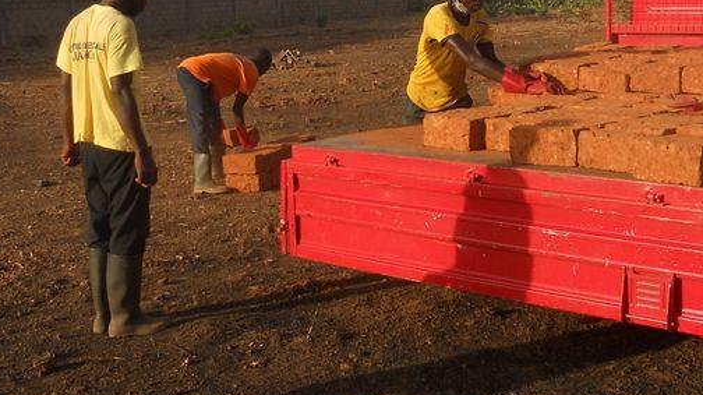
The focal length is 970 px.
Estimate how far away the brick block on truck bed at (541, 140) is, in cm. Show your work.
Edges: (508, 141), (577, 144)
True size ≈ 27.0 cm
Size in pixels = √((577 - 508)² + (144 - 141)²) = 69 px
Distance from the camera = focal length · true size / size in pixels = 970 · 27.0 / 69 = 379.6 cm
